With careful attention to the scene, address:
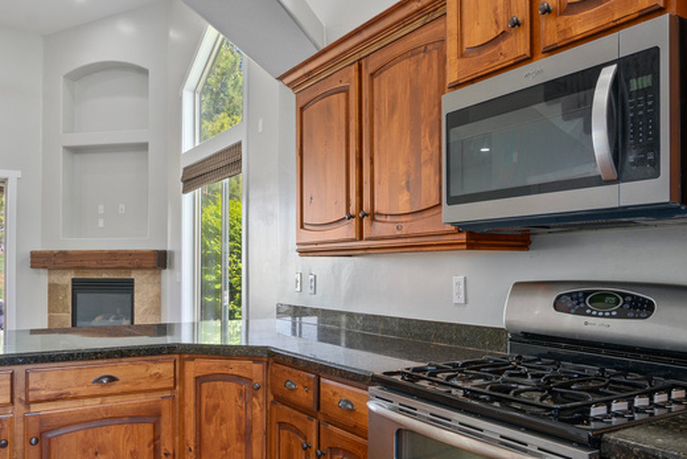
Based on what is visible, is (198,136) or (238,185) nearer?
(238,185)

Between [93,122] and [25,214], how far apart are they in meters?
1.32

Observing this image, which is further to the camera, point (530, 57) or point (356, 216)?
point (356, 216)

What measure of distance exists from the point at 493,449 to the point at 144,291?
586cm

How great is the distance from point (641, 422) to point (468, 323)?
3.73ft

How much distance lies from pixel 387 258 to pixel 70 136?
219 inches

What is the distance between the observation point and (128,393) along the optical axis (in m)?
2.40

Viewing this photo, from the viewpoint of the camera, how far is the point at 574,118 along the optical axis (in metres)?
1.47

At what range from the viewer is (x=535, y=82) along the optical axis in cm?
157

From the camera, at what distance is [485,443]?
48.4 inches

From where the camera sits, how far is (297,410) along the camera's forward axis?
2161 millimetres

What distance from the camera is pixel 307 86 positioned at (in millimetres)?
2852

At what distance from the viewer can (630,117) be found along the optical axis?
1333mm

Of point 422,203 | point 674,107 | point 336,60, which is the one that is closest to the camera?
point 674,107

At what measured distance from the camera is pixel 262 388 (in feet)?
7.90

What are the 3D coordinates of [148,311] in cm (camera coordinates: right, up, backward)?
(-212, -92, -649)

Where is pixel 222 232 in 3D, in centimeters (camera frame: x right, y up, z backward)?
(-109, -4, -539)

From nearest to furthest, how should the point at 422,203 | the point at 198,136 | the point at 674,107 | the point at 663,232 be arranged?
the point at 674,107 < the point at 663,232 < the point at 422,203 < the point at 198,136

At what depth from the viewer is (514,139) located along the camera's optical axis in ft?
5.40

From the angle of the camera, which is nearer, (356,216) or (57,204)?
(356,216)

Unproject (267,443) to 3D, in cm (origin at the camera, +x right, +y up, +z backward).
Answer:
(-31, -89, -238)

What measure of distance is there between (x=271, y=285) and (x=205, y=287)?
2.13m

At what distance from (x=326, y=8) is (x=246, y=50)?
0.54 m
